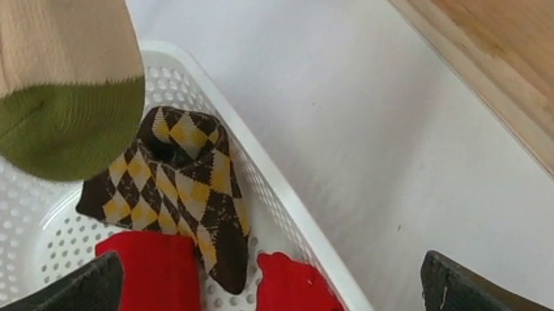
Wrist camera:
Prompt: If I add a logo on one half, which half keeps it off the part of the white basket at <4, 231>, right or left?
Response: Right

Prompt: To protect a centred gripper from the white basket at <4, 231>, on which side should a bumper pad go, left or right?
Response: Left

